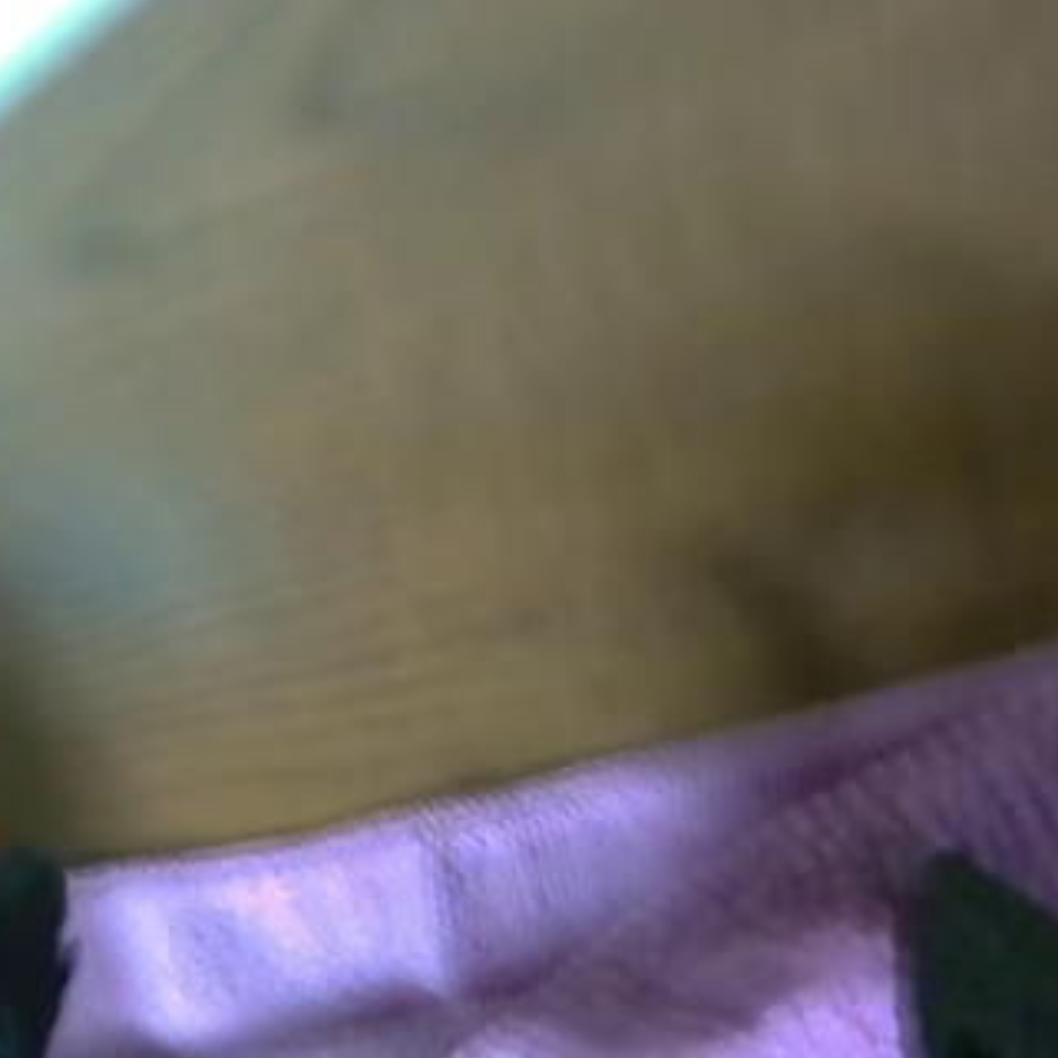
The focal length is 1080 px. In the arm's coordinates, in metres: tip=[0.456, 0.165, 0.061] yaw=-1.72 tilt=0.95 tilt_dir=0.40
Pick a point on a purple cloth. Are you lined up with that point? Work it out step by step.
Purple cloth: pixel (576, 953)
Going straight down, the gripper lands at: (770, 926)
Error right in the picture ≈ -0.032 m
Error up in the picture ≈ -0.004 m
Picture right, in the arm's axes = (cos(yaw), sin(yaw)) = (cos(-1.72), sin(-1.72)) = (-0.149, -0.989)
Picture up, in the arm's axes = (-sin(yaw), cos(yaw)) = (0.989, -0.149)
Move = error right × picture right + error up × picture up = -0.032 × (-0.149, -0.989) + (-0.004) × (0.989, -0.149) = (0.001, 0.032) m
Goal = tip + move = (0.456, 0.165) + (0.001, 0.032) = (0.457, 0.197) m
Length of the move = √(0.001² + 0.032²) = 0.032 m
Lined up (within 0.02 m)? 0.032 ≥ 0.02, so no
